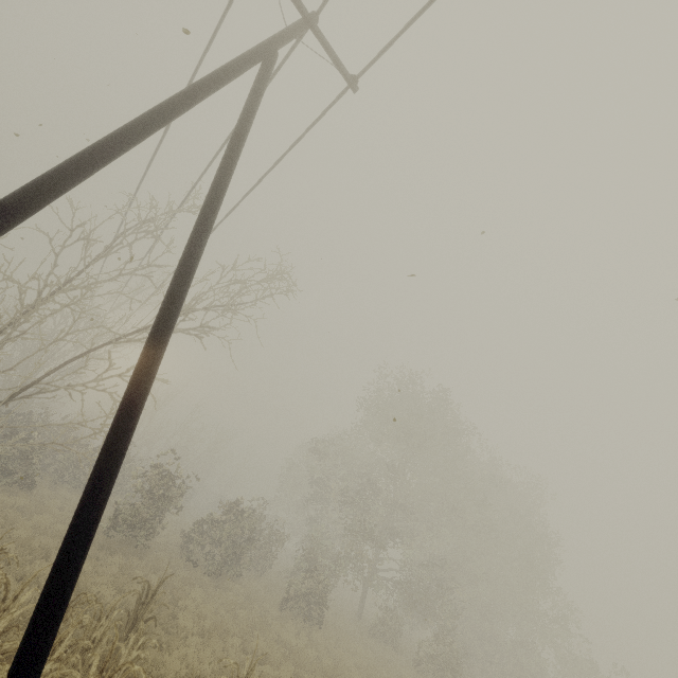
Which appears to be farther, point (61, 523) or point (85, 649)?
point (61, 523)

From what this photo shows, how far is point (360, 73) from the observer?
6926mm

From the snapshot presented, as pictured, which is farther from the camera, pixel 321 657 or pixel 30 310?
pixel 321 657

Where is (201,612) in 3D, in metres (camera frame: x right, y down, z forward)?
(-4.39, 8.76, 10.84)

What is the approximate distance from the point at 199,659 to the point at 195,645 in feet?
2.23

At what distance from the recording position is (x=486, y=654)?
2250 centimetres

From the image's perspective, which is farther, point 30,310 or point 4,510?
point 4,510

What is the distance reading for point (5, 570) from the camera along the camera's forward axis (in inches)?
350

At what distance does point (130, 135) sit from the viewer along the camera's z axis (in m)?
4.26

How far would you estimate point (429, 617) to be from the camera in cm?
1975

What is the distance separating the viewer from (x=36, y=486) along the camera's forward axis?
1653 centimetres

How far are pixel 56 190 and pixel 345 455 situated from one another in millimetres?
27938

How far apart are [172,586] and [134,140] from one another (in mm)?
15225

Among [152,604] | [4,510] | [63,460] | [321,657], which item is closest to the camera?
[152,604]

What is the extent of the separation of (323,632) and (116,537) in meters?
10.4

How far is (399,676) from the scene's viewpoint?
15.9 meters

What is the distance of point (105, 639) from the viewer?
258 inches

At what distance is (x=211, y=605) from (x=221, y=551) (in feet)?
15.4

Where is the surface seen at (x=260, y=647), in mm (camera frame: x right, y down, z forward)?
(-2581, 10099, 11086)

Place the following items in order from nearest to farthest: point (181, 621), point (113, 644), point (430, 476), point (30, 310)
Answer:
1. point (113, 644)
2. point (30, 310)
3. point (181, 621)
4. point (430, 476)

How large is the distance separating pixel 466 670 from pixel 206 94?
29.5 meters

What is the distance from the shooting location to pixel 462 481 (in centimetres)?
2516
